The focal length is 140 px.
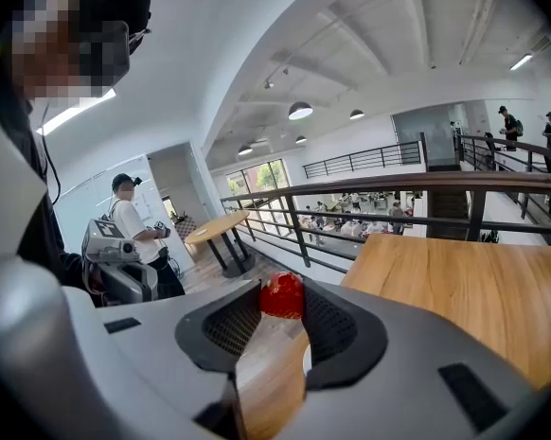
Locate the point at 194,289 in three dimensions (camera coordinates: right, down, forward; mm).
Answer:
(-1466, 1235, 2268)

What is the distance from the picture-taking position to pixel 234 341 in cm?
7.5

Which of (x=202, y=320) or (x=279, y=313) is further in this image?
(x=279, y=313)

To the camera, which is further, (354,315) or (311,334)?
(311,334)

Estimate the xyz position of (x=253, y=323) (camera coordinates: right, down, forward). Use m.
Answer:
(-0.018, 0.079, 0.096)

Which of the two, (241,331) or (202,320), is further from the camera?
(241,331)

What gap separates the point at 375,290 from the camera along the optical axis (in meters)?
0.371

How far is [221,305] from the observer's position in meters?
0.073

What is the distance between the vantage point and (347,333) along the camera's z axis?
0.058 meters

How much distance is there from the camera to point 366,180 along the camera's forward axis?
1.919 feet

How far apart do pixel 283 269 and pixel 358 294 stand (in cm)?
213.7

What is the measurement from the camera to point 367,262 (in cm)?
48.5

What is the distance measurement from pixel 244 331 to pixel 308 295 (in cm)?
5.3

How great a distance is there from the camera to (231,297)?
0.083m

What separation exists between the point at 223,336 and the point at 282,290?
5.2 cm

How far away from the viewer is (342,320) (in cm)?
6.4

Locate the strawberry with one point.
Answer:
[283,294]

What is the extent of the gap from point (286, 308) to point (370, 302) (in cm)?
6.3
